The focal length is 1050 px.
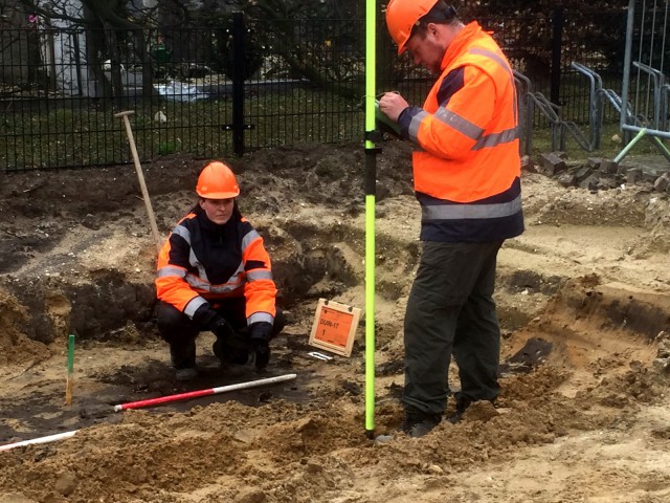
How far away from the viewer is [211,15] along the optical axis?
14461 mm

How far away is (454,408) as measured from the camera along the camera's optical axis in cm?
588

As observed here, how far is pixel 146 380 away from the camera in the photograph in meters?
7.16

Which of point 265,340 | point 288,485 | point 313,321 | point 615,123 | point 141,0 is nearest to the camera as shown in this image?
point 288,485

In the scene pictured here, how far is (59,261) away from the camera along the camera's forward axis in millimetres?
8328

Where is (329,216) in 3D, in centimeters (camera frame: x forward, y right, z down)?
(960, -5, -32)

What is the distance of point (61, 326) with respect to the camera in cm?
794

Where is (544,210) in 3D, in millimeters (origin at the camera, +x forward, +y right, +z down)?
(9289, 1856, -366)

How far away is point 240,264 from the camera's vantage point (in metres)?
7.06

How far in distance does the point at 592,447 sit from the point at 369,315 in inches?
49.5

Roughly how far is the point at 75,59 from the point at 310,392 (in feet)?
17.2

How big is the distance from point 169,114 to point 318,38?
1904mm

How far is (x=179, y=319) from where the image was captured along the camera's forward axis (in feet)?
22.7

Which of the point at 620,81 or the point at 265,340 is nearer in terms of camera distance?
the point at 265,340

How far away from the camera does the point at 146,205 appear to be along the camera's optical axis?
8680 mm

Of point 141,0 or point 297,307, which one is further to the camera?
point 141,0

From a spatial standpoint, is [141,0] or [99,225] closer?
[99,225]

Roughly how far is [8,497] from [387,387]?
8.97 feet

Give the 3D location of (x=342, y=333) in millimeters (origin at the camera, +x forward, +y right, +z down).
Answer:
(7758, 58, 607)

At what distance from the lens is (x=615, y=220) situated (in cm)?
908

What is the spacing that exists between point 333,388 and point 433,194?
2.29 m

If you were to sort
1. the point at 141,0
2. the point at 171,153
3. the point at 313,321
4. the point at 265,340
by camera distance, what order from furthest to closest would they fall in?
the point at 141,0
the point at 171,153
the point at 313,321
the point at 265,340

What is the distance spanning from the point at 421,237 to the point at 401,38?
0.98m
